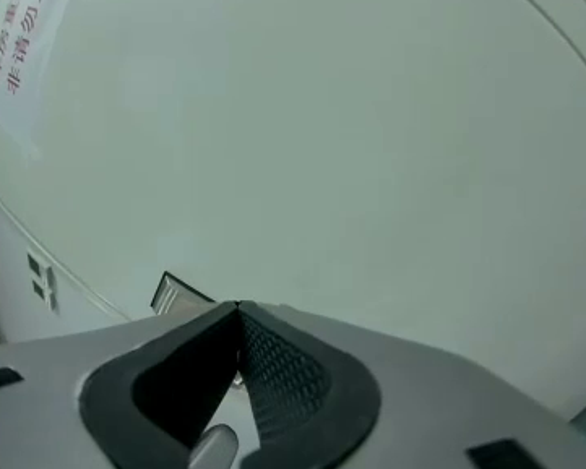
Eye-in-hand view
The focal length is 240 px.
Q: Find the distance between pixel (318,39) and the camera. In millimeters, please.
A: 161 millimeters
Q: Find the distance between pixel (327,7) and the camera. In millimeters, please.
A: 149 millimeters
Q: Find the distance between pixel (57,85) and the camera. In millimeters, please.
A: 174 millimeters
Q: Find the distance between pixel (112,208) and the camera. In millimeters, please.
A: 235 millimeters
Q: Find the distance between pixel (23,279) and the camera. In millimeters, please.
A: 484 millimeters
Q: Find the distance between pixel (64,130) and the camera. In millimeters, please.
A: 198 millimeters
